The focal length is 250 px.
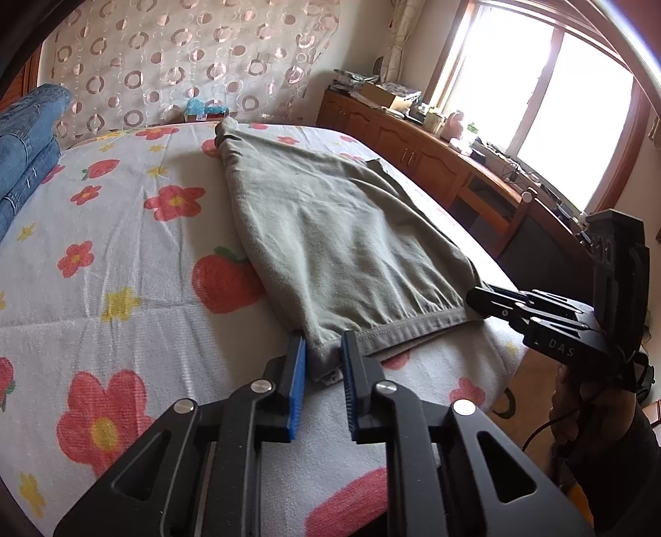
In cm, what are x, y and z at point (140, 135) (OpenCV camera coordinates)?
(-25.1, -19.5, 24.2)

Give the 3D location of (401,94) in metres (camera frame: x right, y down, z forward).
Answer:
(0.529, -1.253, 1.360)

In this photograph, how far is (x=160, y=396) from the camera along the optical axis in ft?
0.286

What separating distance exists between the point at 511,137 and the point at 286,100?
1.593m

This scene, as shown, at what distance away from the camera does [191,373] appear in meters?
0.100

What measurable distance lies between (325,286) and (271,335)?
4.5cm

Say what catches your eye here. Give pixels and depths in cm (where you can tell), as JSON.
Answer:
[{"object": "grey pants", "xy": [331, 231], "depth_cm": 18.7}, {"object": "overexposed window", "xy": [537, 103]}, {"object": "flowered sheet", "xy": [124, 248], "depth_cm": 13.0}]

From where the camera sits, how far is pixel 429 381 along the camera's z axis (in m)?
0.134

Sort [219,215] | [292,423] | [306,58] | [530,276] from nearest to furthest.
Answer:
[292,423] → [219,215] → [530,276] → [306,58]

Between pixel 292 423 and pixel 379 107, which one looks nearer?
pixel 292 423

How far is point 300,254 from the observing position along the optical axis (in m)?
0.161

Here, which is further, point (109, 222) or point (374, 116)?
point (374, 116)

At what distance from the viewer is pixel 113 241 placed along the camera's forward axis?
13.0 centimetres

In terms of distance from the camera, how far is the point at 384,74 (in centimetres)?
143.8

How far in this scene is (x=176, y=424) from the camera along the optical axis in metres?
0.055

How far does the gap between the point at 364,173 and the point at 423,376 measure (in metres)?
0.218

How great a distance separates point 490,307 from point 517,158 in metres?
1.504

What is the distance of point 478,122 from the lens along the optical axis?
3.973 feet
